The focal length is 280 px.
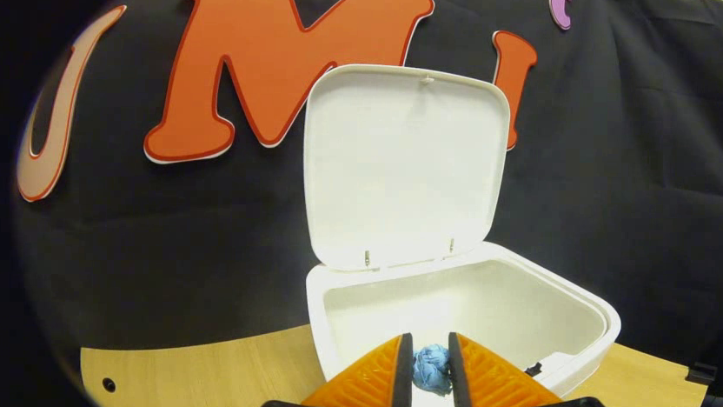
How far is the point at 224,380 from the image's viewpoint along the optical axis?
0.321 m

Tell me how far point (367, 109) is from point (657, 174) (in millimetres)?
743

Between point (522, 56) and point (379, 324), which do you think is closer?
point (379, 324)

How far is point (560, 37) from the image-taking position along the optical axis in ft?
1.481

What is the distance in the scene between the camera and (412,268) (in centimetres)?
25.5

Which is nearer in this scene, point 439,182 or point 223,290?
point 439,182

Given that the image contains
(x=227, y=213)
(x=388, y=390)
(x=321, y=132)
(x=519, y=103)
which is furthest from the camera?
(x=519, y=103)

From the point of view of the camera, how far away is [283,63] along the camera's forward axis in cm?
28.1

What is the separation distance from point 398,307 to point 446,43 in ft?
1.409

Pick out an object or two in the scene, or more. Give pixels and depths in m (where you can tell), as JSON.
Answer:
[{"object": "blue crumpled paper", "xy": [433, 369], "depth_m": 0.106}, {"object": "lid", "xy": [405, 168], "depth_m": 0.232}, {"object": "white desktop garbage bin", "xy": [470, 324]}]

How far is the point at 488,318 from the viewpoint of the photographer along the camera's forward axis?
263 mm

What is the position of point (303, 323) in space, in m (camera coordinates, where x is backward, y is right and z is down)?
(-0.481, -0.122, 0.252)

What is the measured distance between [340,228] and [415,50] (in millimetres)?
312

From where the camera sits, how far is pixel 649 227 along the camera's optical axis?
404 millimetres

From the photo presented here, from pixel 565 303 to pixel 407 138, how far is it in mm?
209

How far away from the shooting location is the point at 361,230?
0.241 meters

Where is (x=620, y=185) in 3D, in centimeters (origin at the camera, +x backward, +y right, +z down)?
(-46.6, 63.2, -6.4)

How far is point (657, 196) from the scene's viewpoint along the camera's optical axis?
1.284 feet
